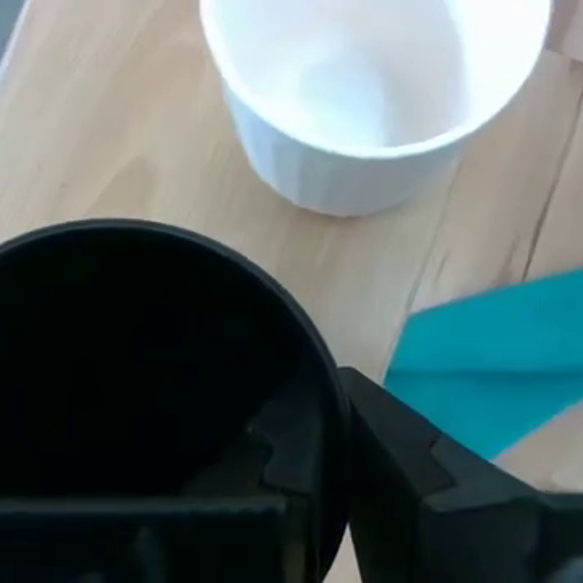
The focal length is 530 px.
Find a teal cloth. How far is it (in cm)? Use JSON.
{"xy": [517, 348], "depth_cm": 33.5}
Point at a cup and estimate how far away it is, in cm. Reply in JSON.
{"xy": [368, 80], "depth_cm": 21.7}
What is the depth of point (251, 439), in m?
0.073
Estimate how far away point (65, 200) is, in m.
0.224
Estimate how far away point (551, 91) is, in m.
0.369
